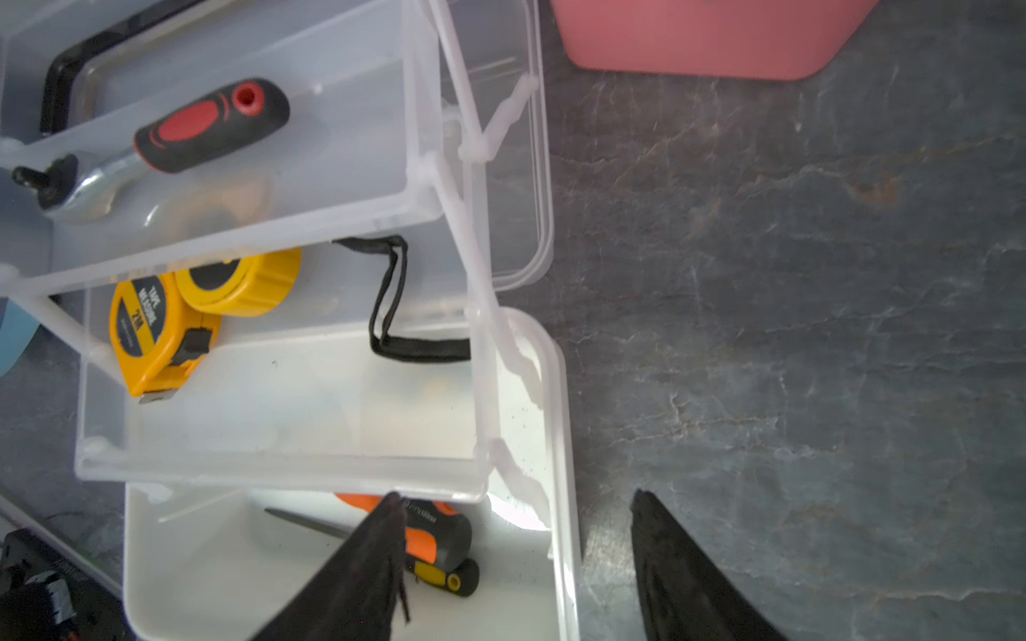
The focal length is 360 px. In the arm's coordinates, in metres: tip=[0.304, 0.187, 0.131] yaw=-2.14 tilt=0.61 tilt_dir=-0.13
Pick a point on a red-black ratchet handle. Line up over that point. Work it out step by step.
Red-black ratchet handle: at (240, 112)
Spot straight below the gripper: (574, 424)
Error right in the picture ~ -0.097 m
Error up in the picture ~ 0.117 m
Picture right, in the arm's axes = (cos(yaw), sin(yaw)) = (cos(-2.14), sin(-2.14)) = (-0.539, -0.842)
Picture up, in the arm's axes = (-sin(yaw), cos(yaw)) = (0.842, -0.539)
Move = error right * picture right + error up * picture up = -0.097 * (-0.539, -0.842) + 0.117 * (0.842, -0.539) = (0.151, 0.019) m
Goal = tip + move = (0.304, 0.187) + (0.151, 0.019) = (0.455, 0.206) m
Distance to move = sqrt(0.151**2 + 0.019**2) = 0.152 m
Lined up before moving (within 0.02 m)? 0.152 >= 0.02, so no
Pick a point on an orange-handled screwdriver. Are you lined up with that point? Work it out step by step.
Orange-handled screwdriver: at (440, 537)
Spot straight below the gripper: (574, 424)
Error right in the picture ~ -0.073 m
Error up in the picture ~ -0.057 m
Picture right, in the arm's axes = (cos(yaw), sin(yaw)) = (cos(-2.14), sin(-2.14)) = (-0.539, -0.842)
Picture up, in the arm's axes = (-sin(yaw), cos(yaw)) = (0.842, -0.539)
Move = error right * picture right + error up * picture up = -0.073 * (-0.539, -0.842) + (-0.057) * (0.842, -0.539) = (-0.009, 0.092) m
Goal = tip + move = (0.304, 0.187) + (-0.009, 0.092) = (0.295, 0.279) m
Distance to move = sqrt((-0.009)**2 + 0.092**2) = 0.092 m
Lined up (within 0.02 m)? 0.092 >= 0.02, so no
